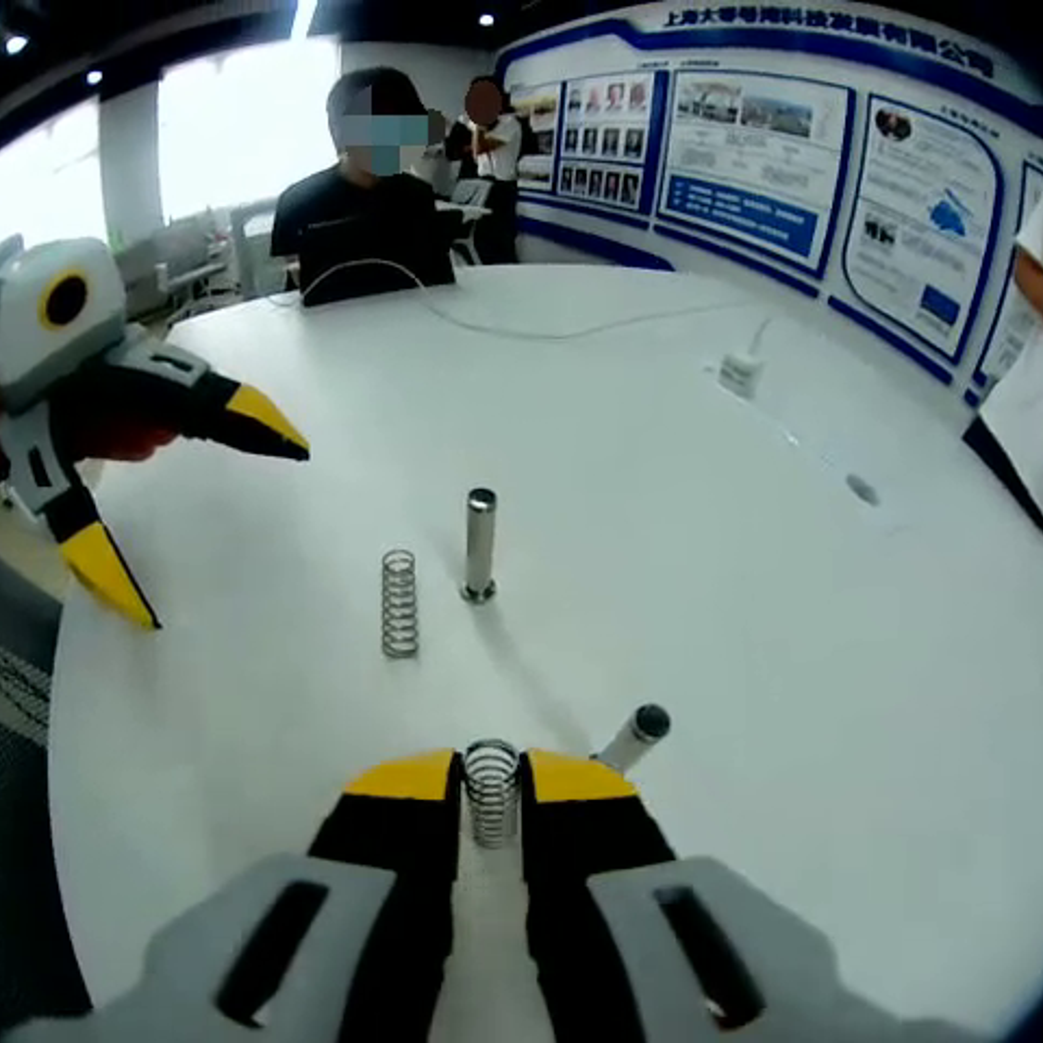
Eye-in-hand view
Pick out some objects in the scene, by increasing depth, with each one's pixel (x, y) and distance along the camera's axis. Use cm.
1. metal cylindrical pin: [646, 726]; 11.3 cm
2. metal cylindrical pin: [479, 585]; 20.7 cm
3. white power adapter: [739, 372]; 38.6 cm
4. black laptop: [366, 255]; 51.6 cm

